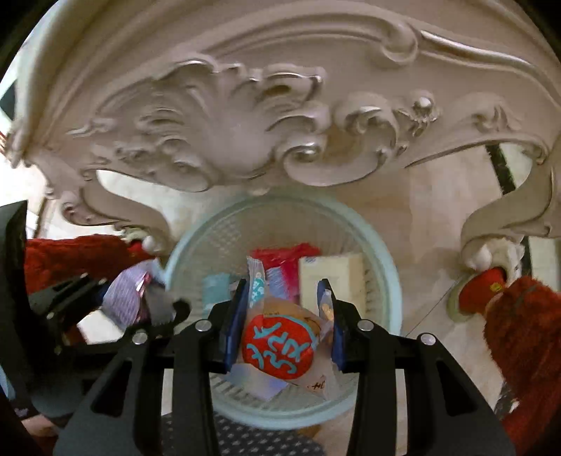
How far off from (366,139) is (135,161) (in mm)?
191

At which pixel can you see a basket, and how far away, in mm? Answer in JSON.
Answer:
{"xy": [340, 240], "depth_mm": 209}

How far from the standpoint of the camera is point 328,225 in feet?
0.690

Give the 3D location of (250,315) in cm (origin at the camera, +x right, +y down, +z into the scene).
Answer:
(-1.4, 3.7, 8.7)

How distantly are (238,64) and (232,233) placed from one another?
188 mm

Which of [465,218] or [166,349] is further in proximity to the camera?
[465,218]

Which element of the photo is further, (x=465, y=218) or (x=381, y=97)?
(x=465, y=218)

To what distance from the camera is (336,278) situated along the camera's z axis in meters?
0.175

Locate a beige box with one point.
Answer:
[331, 276]

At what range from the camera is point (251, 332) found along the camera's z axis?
78 millimetres

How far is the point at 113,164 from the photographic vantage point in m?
0.169

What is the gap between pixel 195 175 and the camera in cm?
16.0

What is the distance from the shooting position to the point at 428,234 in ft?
1.262

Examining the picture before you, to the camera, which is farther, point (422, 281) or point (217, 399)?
point (422, 281)

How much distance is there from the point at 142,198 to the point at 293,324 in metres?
0.742

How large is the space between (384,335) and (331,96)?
0.357 ft

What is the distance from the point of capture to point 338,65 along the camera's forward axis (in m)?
0.074

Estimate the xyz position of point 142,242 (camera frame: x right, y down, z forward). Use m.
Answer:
(-0.358, 0.029, 0.459)

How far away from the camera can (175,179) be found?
17.4 centimetres
